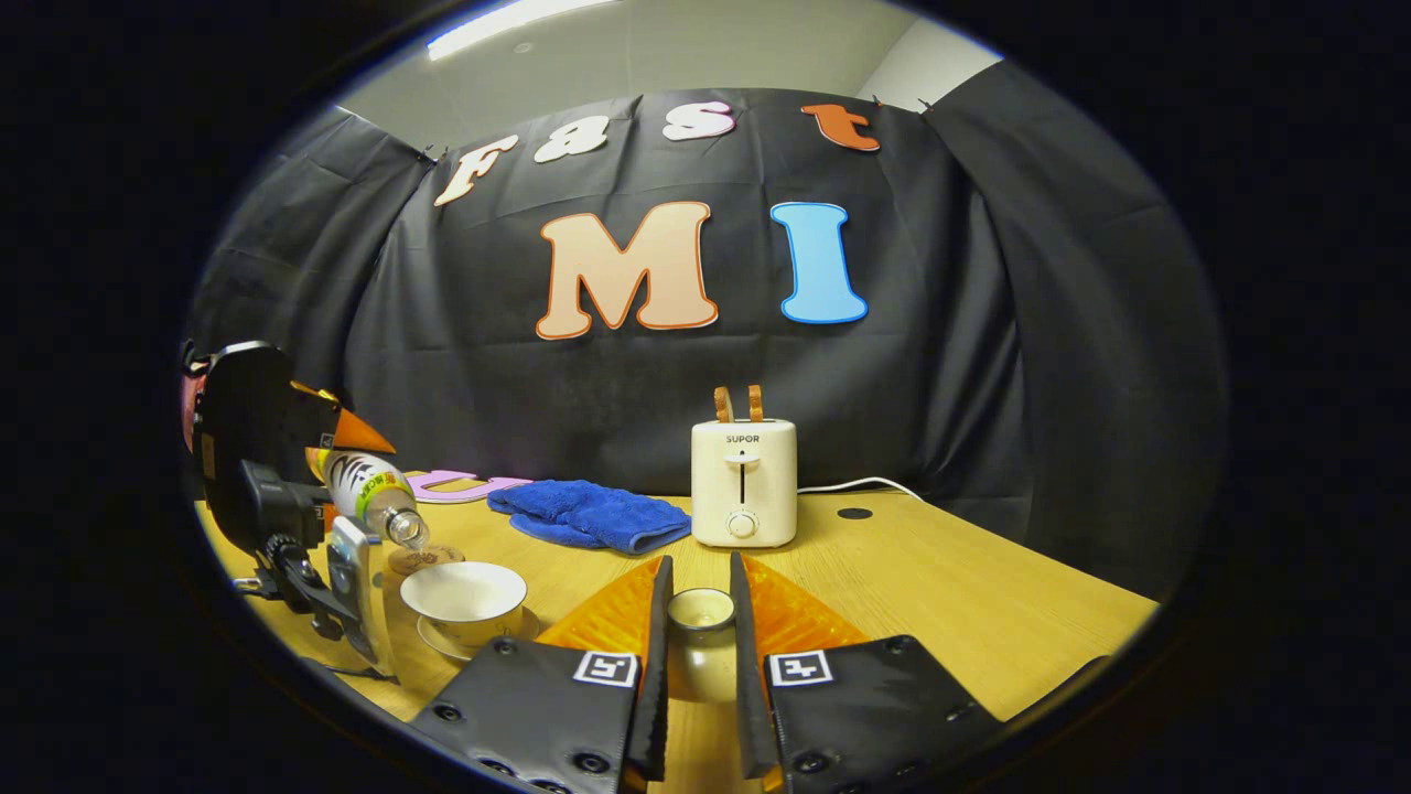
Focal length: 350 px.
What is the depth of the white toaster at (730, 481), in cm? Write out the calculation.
True size: about 12.3 cm
Opposite edges: (691, 481), (796, 481)
Size in the image = 796 - 691 = 105 px
Depth = focal length * true size / size in the image = 350 * 12.3 / 105 = 41.0 cm
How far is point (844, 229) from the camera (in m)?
0.59
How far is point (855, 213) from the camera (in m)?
0.59
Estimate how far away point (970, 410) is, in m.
0.51
